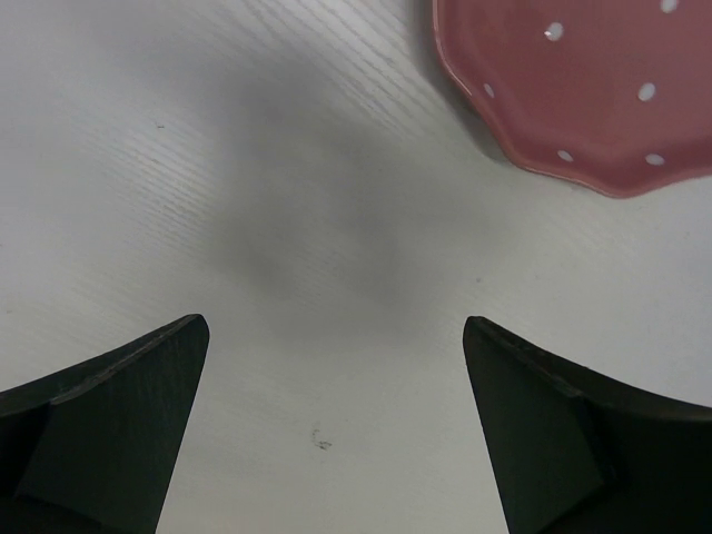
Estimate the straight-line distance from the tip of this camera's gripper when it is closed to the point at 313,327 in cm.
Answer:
7.0

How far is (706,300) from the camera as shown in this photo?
0.239m

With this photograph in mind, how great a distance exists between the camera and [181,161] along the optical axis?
17.8 cm

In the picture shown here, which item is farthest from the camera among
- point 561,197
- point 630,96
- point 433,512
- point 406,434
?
point 433,512

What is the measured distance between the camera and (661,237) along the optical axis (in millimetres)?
219

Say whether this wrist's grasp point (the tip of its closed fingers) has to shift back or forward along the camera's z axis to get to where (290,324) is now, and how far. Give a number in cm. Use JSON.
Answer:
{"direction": "forward", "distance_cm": 6.6}

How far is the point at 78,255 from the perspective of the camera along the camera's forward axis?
0.190 m

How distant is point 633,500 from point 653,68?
0.179 metres

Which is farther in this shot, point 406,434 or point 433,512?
point 433,512

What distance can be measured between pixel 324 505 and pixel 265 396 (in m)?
0.095

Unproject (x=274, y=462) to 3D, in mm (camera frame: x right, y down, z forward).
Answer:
(-45, 110, 253)

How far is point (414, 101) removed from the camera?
17.9cm

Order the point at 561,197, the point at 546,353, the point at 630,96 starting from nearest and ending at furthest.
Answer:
the point at 546,353
the point at 630,96
the point at 561,197

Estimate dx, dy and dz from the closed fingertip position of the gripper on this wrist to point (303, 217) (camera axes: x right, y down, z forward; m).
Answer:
(-0.016, -0.042, 0.044)

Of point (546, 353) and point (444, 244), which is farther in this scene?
point (444, 244)

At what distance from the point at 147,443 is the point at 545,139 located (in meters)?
0.180

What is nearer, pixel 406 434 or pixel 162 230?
pixel 162 230

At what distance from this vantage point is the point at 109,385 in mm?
90

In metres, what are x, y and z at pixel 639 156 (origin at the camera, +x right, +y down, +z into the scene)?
(0.125, -0.051, 0.187)

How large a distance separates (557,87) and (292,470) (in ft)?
0.790

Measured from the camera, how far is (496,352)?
117 millimetres

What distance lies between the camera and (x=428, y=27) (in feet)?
0.550

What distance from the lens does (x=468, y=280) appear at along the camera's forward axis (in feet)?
0.712

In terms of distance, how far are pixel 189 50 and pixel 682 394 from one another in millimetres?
329

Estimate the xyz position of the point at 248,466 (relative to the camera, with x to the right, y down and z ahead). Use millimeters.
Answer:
(-60, 112, 252)

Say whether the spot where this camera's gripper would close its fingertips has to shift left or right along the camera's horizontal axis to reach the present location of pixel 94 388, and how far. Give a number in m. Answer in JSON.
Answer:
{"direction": "left", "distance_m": 0.045}

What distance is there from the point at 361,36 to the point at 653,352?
0.236m
